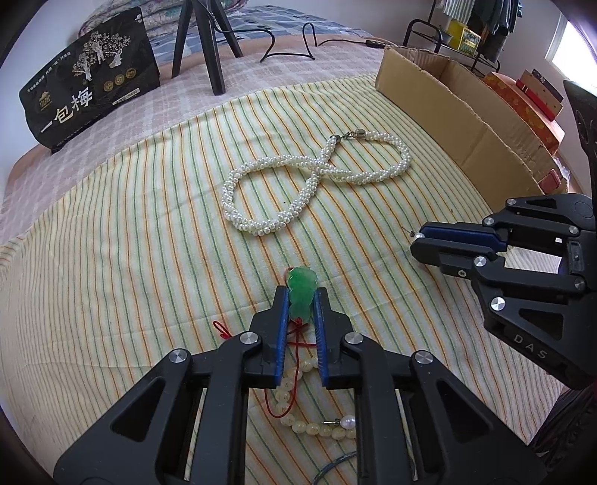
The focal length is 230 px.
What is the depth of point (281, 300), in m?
0.104
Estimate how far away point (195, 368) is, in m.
0.064
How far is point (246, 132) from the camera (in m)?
0.184
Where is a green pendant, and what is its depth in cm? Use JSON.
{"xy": [302, 289], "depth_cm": 11.9}
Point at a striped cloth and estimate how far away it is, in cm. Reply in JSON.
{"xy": [131, 261], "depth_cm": 12.6}
